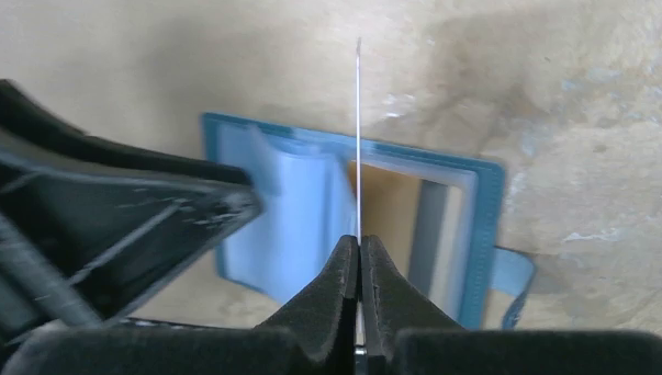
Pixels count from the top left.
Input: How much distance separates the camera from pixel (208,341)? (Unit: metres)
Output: I'd estimate 0.034m.
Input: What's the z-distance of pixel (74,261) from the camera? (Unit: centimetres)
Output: Maybe 18.7cm.
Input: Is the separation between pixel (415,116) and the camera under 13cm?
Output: no
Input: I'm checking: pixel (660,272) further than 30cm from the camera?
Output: no
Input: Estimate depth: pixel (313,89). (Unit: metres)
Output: Pixel (313,89) sits about 0.223m away.
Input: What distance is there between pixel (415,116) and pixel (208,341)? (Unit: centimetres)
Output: 18.1cm or so.
